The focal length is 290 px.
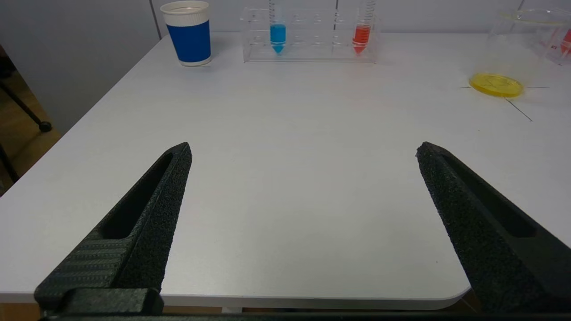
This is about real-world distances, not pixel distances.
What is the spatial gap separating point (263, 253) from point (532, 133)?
1.202 feet

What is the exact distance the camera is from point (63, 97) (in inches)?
33.10

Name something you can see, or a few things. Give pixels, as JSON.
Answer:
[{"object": "beaker", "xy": [513, 53]}]

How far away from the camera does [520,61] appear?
42.0 cm

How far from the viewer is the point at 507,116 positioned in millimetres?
389

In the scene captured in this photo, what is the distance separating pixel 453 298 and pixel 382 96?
29.5 centimetres

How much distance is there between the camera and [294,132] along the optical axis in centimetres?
36.0

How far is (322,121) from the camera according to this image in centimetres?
37.9

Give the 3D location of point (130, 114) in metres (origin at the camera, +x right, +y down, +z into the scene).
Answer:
(-0.211, -0.061, 0.396)

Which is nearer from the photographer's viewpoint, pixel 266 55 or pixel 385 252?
pixel 385 252

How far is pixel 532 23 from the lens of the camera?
0.38 m

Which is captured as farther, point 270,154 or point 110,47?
point 110,47

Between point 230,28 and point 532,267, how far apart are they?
27.88 inches

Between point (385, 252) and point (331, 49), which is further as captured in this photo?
point (331, 49)

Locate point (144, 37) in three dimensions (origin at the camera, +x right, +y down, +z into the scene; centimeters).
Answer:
(-34.0, -29.8, 70.6)

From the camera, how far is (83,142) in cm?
35.0

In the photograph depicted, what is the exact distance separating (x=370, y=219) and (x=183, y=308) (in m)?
0.17

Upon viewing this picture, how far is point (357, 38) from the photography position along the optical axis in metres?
0.53
